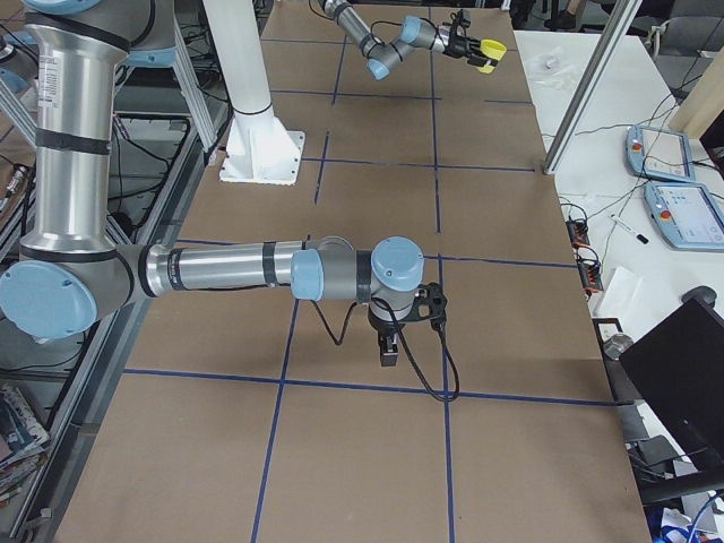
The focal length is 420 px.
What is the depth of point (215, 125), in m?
1.40
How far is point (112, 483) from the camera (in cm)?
89.6
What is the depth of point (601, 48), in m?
1.09
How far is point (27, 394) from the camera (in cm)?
170.3
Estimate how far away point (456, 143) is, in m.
1.54
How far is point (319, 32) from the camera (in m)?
2.00
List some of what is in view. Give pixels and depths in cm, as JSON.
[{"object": "black monitor", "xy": [679, 363], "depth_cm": 82.3}, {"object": "metal cup", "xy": [617, 343], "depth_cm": 109.8}, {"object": "stack of books", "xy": [23, 442], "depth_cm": 151.1}, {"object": "orange black connector block", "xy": [588, 263], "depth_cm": 129.4}, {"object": "aluminium frame post", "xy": [620, 18], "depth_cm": 101.6}, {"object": "clear plastic bag", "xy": [548, 67], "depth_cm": 196.0}]
